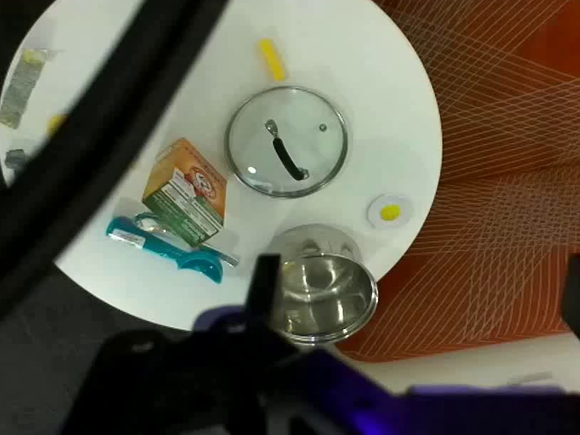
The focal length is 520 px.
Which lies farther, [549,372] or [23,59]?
[549,372]

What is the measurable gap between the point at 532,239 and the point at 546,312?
15.1 centimetres

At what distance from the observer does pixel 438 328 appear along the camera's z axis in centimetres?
87.2

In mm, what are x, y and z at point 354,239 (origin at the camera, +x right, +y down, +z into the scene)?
(102, 35, 821)

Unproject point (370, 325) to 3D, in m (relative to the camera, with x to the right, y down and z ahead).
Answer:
(0.139, 0.184, 0.887)

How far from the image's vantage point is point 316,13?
631 millimetres

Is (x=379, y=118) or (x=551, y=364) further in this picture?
(x=551, y=364)

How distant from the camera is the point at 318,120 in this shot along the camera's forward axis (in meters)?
0.705

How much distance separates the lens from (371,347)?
86.7cm

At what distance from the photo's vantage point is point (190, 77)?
0.665 meters

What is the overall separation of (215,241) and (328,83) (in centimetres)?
29.6

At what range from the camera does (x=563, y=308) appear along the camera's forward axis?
0.157 meters

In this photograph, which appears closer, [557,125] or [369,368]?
[369,368]

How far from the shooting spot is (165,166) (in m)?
0.652

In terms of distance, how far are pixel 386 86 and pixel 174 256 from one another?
39.1cm

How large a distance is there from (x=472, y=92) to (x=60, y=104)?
2.328 feet

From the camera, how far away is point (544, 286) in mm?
890

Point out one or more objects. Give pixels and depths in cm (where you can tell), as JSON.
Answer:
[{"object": "grey strip", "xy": [19, 97], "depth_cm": 66.4}, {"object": "yellow strip", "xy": [271, 59], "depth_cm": 65.1}, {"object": "glass lid", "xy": [288, 141]}, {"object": "teal scoop", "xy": [160, 246], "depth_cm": 77.5}, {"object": "shiny steel pot", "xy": [330, 299], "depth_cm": 80.7}, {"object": "round white table", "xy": [377, 86], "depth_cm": 68.6}]
